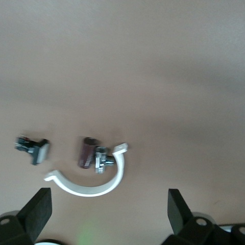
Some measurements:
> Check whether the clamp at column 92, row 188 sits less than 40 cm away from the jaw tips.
yes
